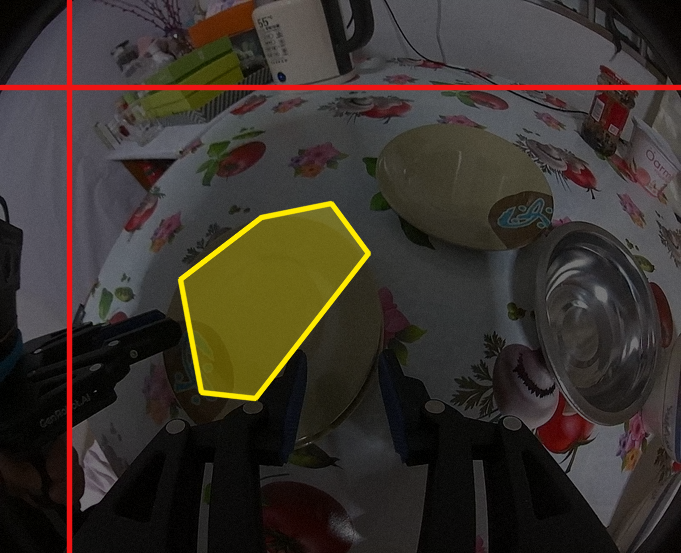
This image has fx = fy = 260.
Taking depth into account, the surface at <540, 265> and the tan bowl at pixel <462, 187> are 10.0 cm apart.
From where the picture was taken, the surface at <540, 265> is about 11.1 cm away.
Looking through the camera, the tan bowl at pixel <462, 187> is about 18.3 cm away.
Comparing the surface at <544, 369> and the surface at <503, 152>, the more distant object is the surface at <503, 152>.
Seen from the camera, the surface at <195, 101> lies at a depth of 34.7 cm.
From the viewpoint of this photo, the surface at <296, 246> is 16.6 cm away.
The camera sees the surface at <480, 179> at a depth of 18.3 cm.
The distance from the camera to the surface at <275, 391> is 8.7 cm.
